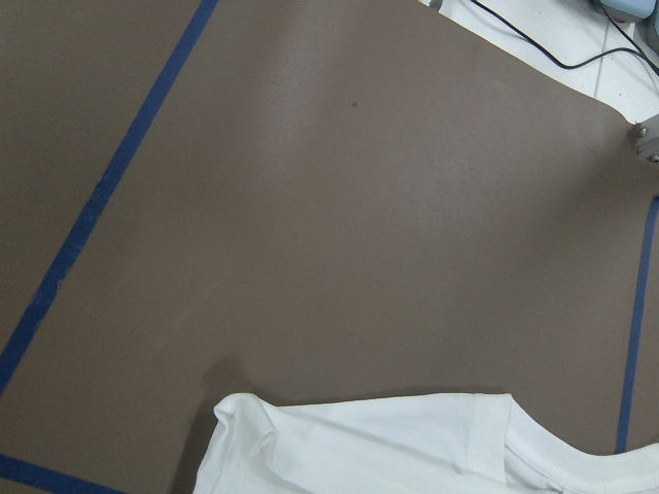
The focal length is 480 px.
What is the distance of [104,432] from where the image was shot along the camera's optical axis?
0.252 meters

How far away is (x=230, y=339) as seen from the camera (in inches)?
11.12

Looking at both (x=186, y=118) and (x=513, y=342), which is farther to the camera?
(x=513, y=342)

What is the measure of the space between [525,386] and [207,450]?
0.218m

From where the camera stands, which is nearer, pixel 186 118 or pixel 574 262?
pixel 186 118

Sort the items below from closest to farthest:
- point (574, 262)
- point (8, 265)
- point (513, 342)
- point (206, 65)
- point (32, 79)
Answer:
point (8, 265), point (32, 79), point (206, 65), point (513, 342), point (574, 262)

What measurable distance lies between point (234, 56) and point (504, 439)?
317mm

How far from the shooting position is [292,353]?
29.2 centimetres

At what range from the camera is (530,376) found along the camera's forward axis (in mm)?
339

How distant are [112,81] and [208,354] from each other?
0.178 meters

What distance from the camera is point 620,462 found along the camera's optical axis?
344 millimetres

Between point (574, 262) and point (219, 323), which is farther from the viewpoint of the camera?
point (574, 262)

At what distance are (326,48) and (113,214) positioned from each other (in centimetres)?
19.1

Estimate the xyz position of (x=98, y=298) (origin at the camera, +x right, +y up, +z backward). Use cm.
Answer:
(-12.9, -2.7, -26.6)

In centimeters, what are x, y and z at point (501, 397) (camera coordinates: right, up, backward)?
(11.7, -10.1, -32.7)

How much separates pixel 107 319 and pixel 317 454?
0.468 feet

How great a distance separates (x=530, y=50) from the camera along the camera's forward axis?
565 mm

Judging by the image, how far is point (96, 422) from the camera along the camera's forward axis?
252 mm

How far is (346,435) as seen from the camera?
0.949ft

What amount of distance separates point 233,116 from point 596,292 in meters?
0.304

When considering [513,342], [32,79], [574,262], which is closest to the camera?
[32,79]

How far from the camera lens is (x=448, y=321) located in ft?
1.081

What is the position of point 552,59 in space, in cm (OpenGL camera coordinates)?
(26.7, 22.9, -57.4)
